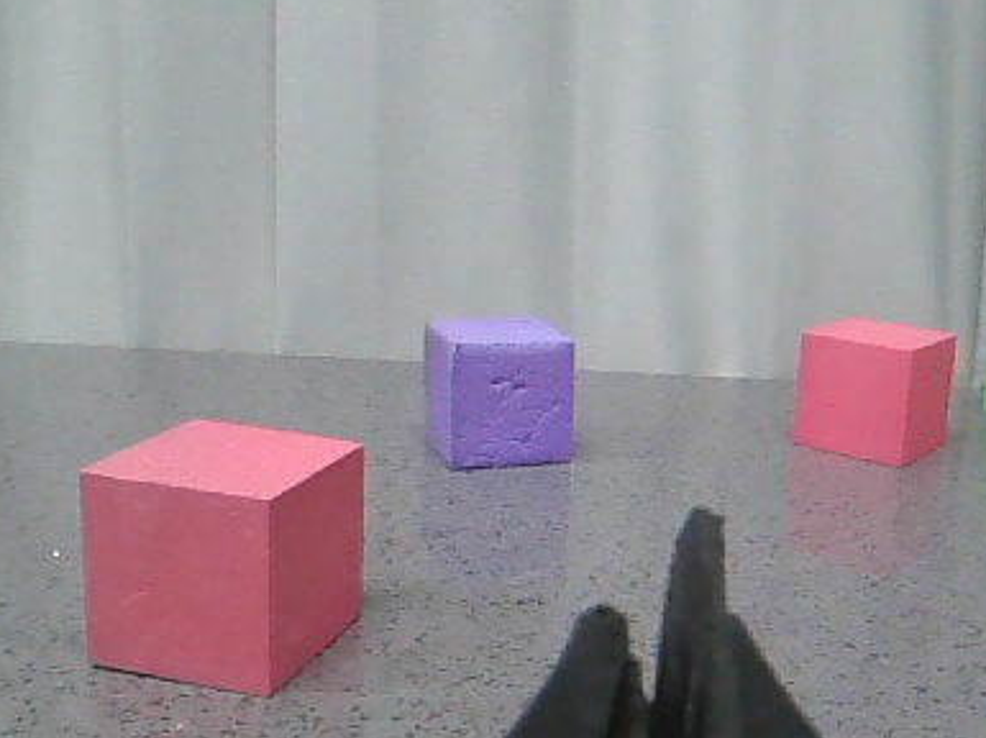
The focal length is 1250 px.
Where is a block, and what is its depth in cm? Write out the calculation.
Position in the image: (224, 529)
Opposite edges: (85, 557), (359, 557)
Span in pixels = 359 - 85 = 274 px
Real span: about 7.9 cm
Depth = focal length * real span / span in pixels = 1250 * 7.9 / 274 = 36.0 cm
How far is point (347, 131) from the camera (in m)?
0.751
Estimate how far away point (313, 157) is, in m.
0.753
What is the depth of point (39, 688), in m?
0.362
